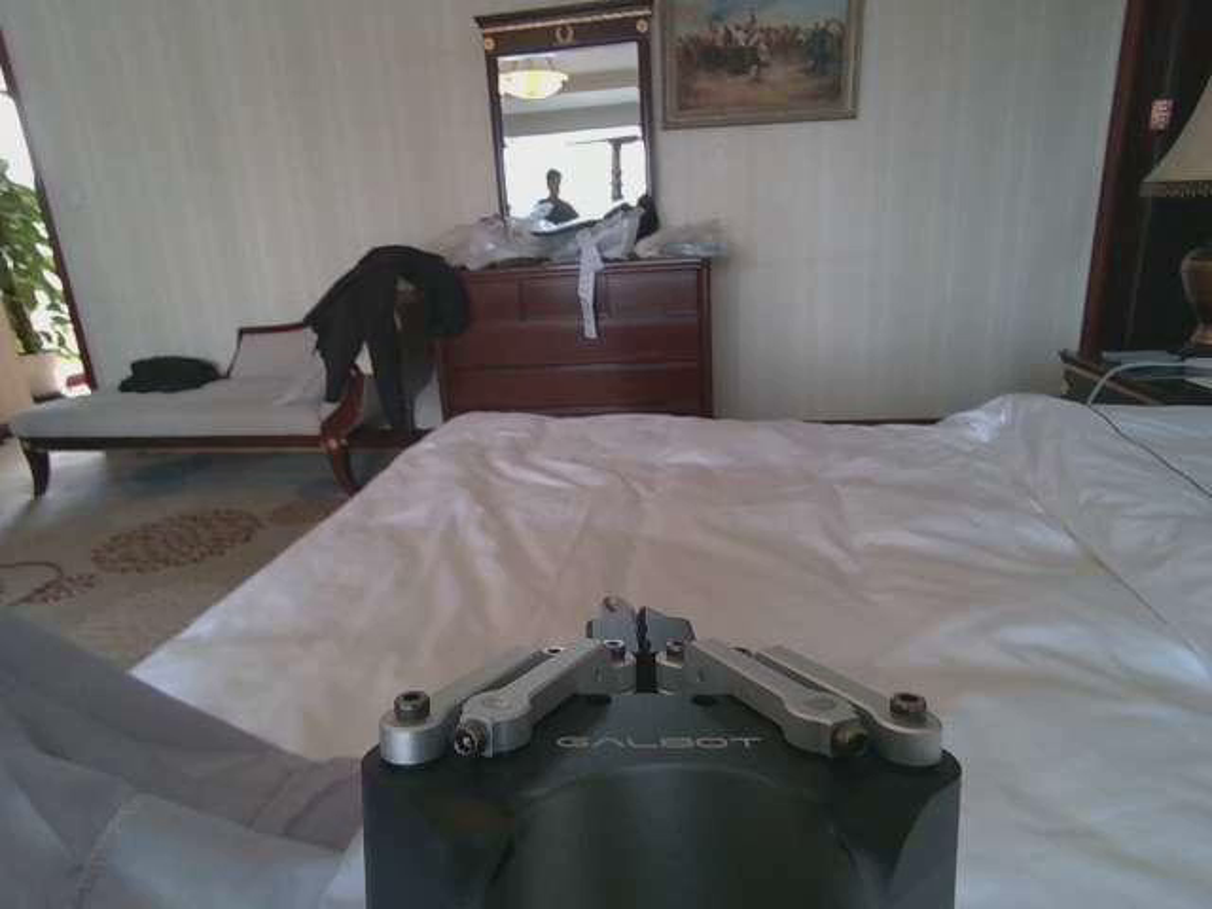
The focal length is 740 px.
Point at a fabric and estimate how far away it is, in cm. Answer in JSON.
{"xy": [1004, 563], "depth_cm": 87.0}
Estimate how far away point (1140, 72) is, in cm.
277.1
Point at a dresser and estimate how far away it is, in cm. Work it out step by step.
Pixel: (523, 355)
Endpoints: (443, 339), (708, 337)
Size in the image = √((708 - 443)² + (339 - 337)²) = 265 px
Actual size ≈ 110.9 cm
Distance = focal length × actual size / size in the image = 740 × 110.9 / 265 = 309.7 cm
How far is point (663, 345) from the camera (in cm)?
299.5
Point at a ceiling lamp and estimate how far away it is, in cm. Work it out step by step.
Pixel: (533, 80)
Endpoints: (499, 80), (565, 80)
Size in the image = 565 - 499 = 66 px
Actual size ≈ 29.0 cm
Distance = focal length × actual size / size in the image = 740 × 29.0 / 66 = 325.2 cm
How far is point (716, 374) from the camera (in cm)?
348.4
